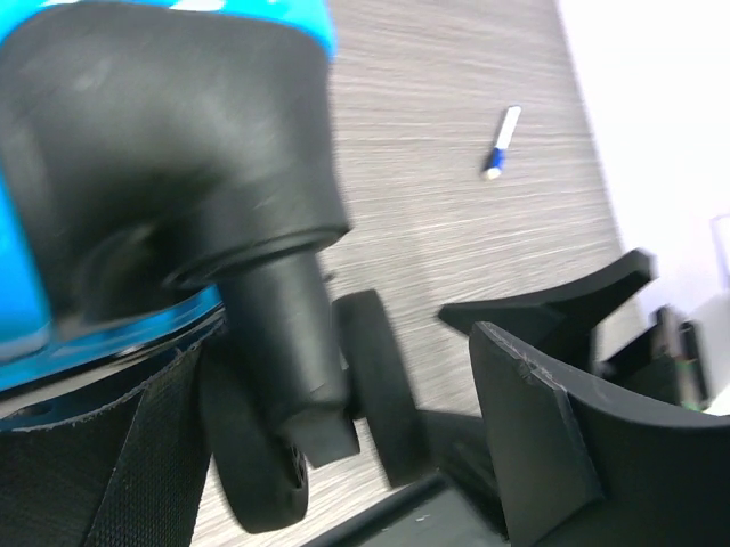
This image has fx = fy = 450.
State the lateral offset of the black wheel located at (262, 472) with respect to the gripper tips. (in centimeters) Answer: That's 2.1cm to the left.
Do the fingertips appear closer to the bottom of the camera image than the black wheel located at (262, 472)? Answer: No.
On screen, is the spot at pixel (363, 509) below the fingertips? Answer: Yes.
